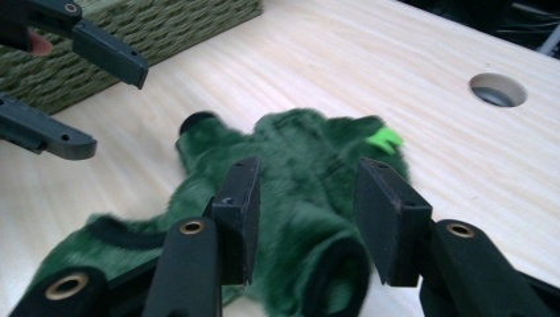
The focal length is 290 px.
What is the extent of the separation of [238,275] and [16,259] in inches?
8.98

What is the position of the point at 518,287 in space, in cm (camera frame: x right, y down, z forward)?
(4.3, 2.3, 5.1)

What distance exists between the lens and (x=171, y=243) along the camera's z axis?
2.45 inches

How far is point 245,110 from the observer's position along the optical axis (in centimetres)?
28.0

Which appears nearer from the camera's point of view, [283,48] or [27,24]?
[27,24]

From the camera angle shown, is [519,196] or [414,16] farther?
[414,16]

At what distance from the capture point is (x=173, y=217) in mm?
173

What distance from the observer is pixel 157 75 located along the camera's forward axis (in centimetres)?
32.0

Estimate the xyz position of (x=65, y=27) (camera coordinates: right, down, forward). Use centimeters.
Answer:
(-11.9, -7.3, 15.8)

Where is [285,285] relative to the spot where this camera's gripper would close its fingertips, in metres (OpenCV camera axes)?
(-0.005, 0.062, 0.041)

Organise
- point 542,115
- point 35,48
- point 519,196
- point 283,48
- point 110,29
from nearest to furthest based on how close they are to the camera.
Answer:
point 35,48, point 519,196, point 542,115, point 110,29, point 283,48

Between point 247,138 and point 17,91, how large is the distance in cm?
23.1

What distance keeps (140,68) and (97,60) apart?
0.088 feet

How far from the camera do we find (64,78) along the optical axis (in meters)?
0.279

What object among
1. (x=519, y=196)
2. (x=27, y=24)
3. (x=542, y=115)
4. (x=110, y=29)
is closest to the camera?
(x=27, y=24)

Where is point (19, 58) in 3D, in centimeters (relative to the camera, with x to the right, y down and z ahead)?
(-22.7, -8.7, 24.9)

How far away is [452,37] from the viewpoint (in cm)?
33.2

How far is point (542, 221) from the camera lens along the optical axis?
7.87 inches

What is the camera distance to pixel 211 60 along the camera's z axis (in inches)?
13.02

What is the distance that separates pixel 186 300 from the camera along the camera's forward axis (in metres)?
0.048

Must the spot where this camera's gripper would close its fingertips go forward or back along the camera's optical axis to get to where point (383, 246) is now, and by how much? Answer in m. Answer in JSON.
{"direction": "back", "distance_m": 0.033}

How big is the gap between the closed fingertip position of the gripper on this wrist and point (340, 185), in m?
0.095

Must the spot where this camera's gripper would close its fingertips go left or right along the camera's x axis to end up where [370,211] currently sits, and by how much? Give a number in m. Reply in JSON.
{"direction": "right", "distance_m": 0.019}

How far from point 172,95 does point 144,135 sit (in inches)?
2.18

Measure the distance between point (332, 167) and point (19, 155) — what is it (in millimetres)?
287

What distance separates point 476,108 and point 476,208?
107 millimetres
